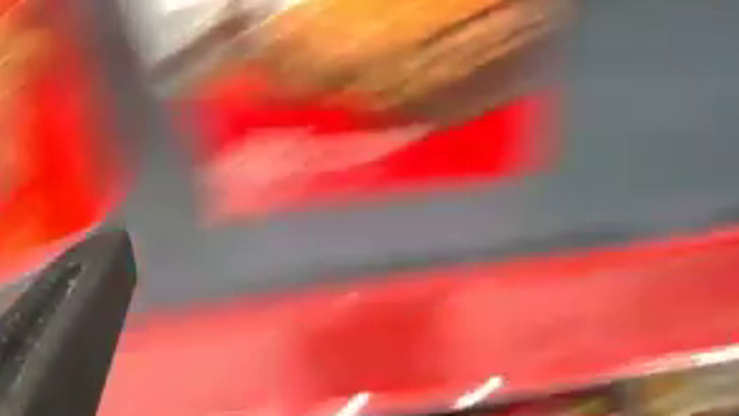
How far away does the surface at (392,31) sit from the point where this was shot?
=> approx. 20.7 cm
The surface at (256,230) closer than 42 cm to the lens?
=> yes
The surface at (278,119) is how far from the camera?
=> approx. 22.2 cm
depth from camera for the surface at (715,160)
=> approx. 23.3 cm
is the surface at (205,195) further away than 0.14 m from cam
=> yes
